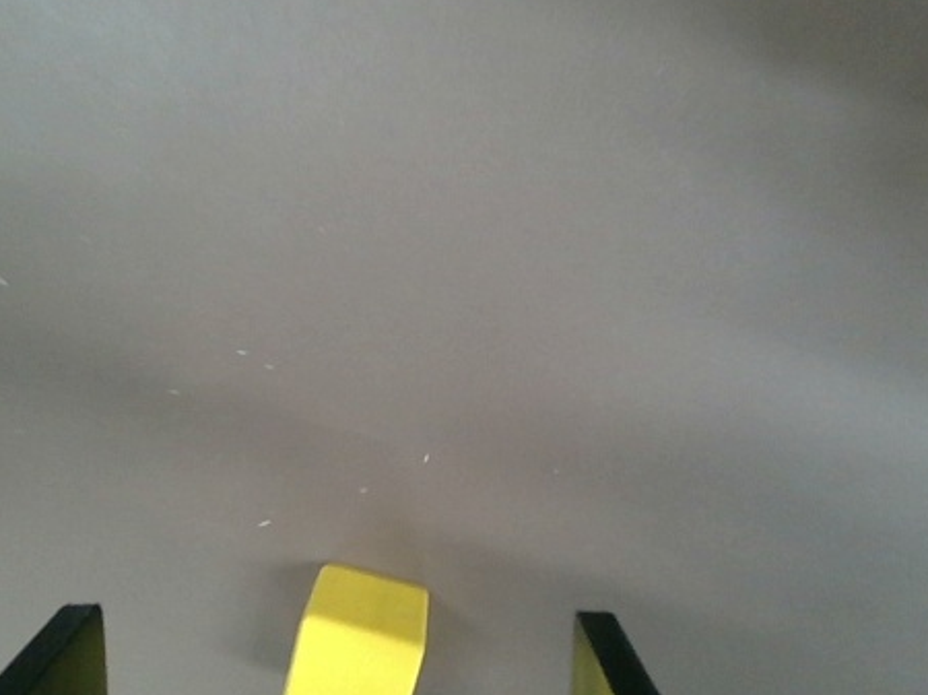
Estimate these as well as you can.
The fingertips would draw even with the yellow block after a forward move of 5 inches.
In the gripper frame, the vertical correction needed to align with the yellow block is 3 inches down.
